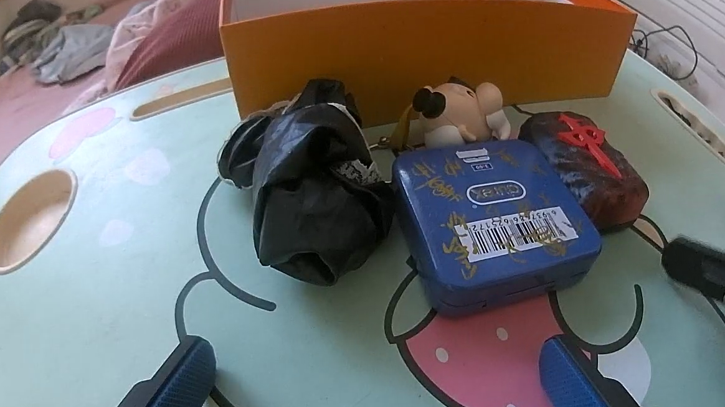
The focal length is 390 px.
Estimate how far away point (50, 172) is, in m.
0.18
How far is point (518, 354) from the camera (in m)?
0.11
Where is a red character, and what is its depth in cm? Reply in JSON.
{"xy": [583, 135], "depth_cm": 14.5}
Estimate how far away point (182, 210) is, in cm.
15.6
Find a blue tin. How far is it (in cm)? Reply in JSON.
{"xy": [494, 220], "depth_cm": 12.2}
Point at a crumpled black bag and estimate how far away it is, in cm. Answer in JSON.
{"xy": [316, 205], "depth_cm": 11.9}
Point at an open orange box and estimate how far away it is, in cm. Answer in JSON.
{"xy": [422, 46], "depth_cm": 16.1}
